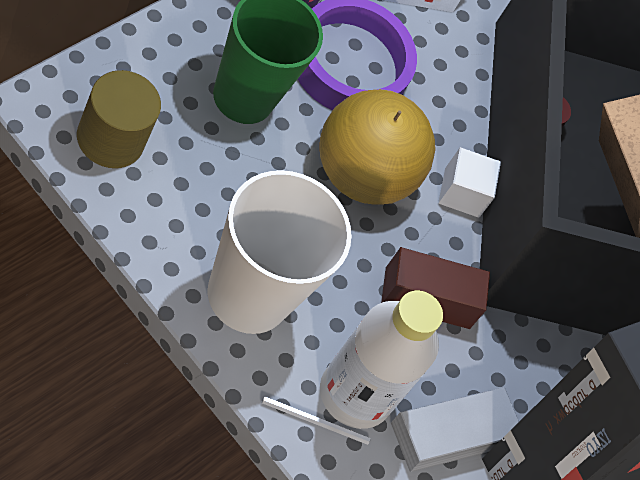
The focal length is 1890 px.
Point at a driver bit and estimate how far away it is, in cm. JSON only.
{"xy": [316, 420], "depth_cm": 129.6}
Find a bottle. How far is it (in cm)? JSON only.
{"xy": [382, 360], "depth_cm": 122.9}
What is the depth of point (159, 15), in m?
1.423
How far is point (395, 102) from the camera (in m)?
1.356
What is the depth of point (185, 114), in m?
1.388
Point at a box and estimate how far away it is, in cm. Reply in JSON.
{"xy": [454, 428], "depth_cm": 130.7}
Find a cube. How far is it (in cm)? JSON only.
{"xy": [469, 182], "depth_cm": 139.6}
